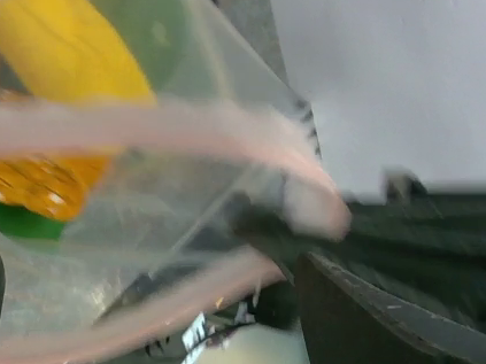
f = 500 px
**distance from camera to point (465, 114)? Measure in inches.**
roughly 25.0 inches

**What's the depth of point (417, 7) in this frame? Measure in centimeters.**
roughly 59.7 centimeters

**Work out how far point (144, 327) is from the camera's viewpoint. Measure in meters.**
roughly 0.208 meters

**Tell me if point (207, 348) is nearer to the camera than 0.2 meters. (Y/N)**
N

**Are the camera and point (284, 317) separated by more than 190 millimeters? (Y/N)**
Y

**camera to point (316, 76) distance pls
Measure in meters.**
roughly 0.693 meters

